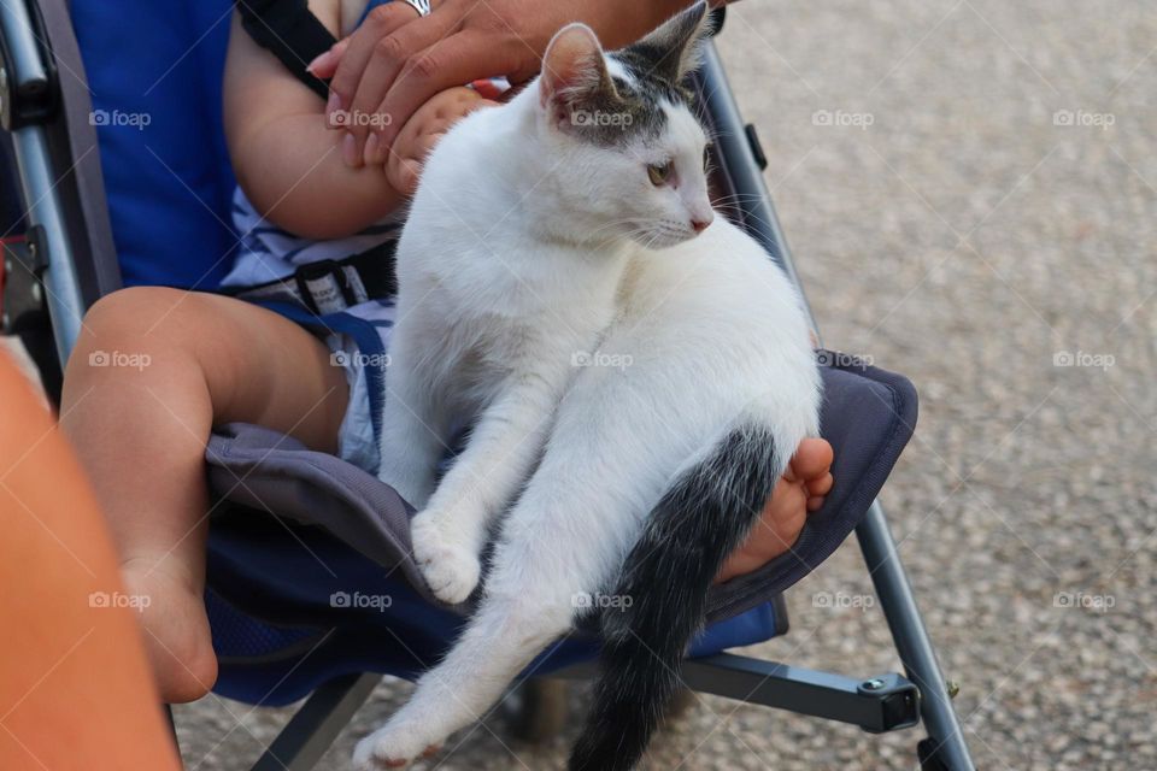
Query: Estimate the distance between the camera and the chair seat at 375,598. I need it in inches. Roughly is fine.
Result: 36 in.
